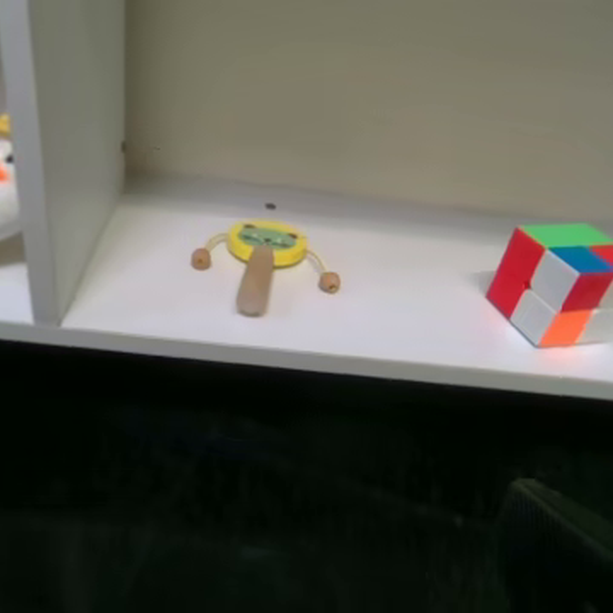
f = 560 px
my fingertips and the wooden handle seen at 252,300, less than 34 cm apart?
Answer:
Yes.
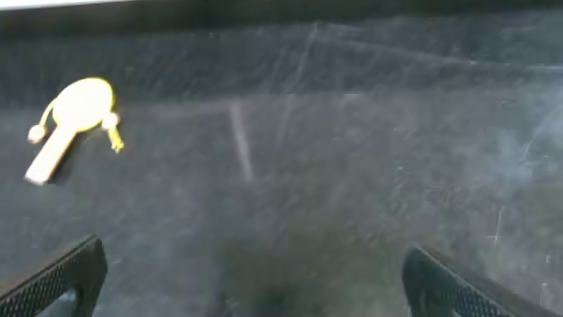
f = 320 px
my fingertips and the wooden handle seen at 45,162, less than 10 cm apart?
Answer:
No.
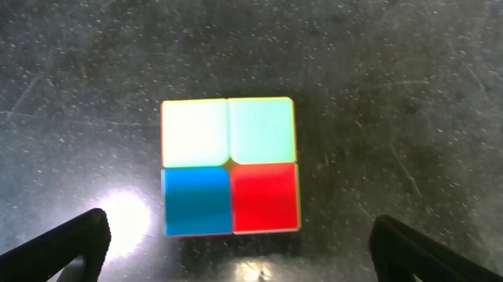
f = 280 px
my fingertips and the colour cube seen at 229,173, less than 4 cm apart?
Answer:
Yes.
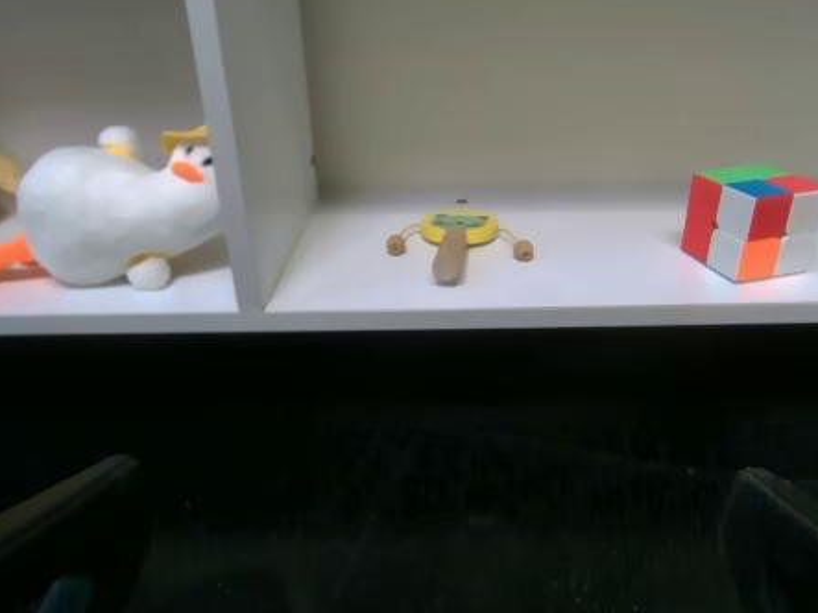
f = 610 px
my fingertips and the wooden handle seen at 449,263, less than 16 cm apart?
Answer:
No.
